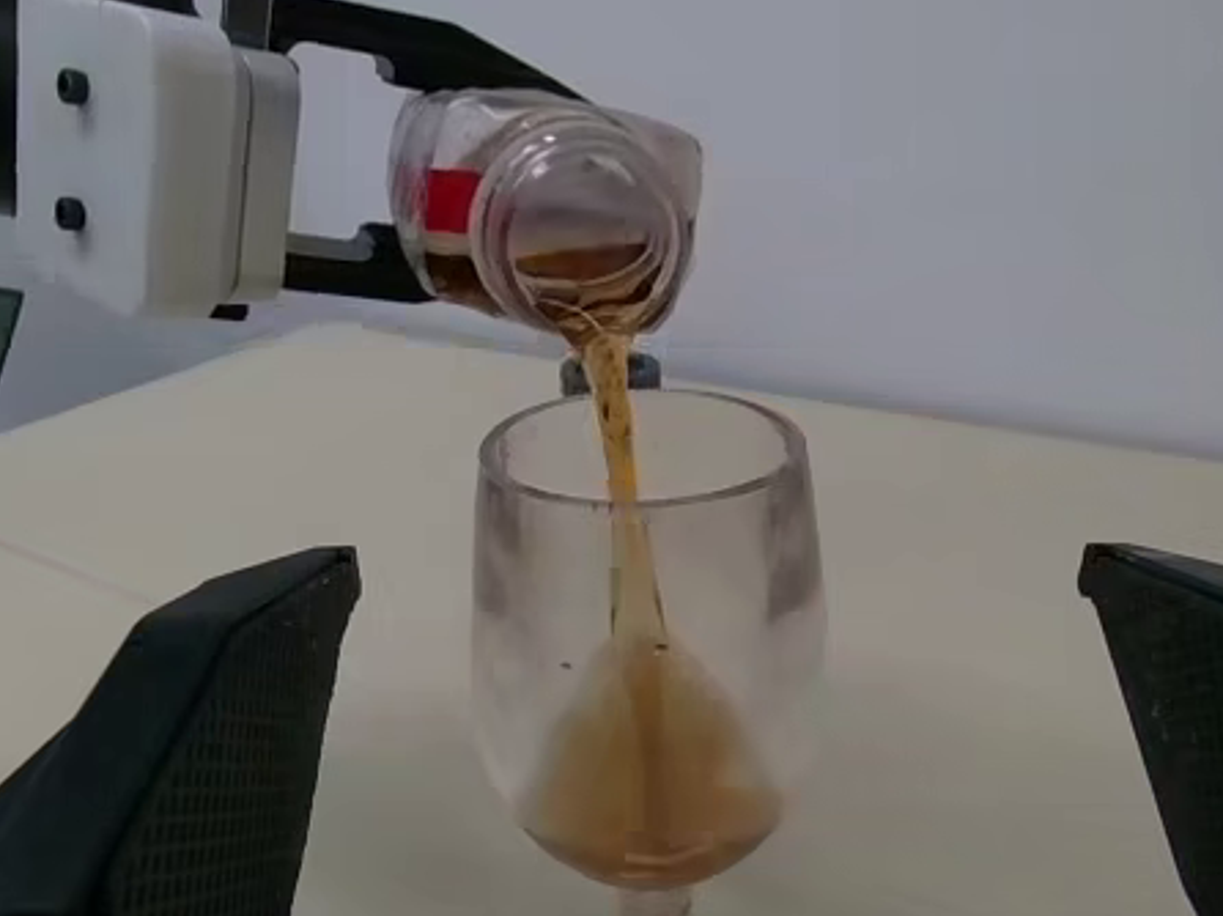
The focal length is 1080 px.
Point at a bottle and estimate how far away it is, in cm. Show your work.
Location: (544, 207)
Opposite edges: (389, 176), (692, 252)
Size in pixels = sqrt((692 - 389)**2 + (252 - 176)**2) = 312 px
Physical size ~ 5.6 cm
Depth = focal length * physical size / size in pixels = 1080 * 5.6 / 312 = 19.4 cm
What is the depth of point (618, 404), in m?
0.198
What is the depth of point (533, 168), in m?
0.180
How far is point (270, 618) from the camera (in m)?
0.080
